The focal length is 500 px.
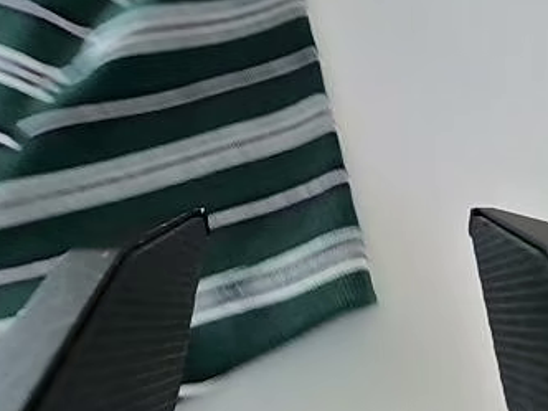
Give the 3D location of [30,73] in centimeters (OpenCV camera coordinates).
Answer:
(-6.9, -3.8, 15.5)

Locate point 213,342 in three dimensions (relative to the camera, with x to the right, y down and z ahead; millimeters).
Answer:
(-14, 32, 121)

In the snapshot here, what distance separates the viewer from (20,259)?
13.1 cm

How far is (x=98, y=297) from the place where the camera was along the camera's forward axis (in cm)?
6.6

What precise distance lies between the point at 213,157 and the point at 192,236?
0.139 ft

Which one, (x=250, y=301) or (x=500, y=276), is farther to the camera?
(x=250, y=301)

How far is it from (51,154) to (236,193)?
0.05 meters

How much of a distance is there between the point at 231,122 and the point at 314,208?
0.03 metres

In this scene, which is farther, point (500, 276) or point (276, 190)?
point (276, 190)

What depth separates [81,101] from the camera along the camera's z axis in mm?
139

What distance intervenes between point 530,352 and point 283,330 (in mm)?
60

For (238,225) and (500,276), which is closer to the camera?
(500,276)

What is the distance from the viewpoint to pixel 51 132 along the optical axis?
0.14m

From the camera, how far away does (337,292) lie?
11.9 centimetres

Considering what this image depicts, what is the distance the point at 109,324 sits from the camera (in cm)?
6.6

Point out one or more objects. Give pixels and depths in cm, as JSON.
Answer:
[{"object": "cuff", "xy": [291, 294], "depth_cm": 12.0}]

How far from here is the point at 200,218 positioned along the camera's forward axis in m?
0.10

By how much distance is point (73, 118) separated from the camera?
0.453 feet
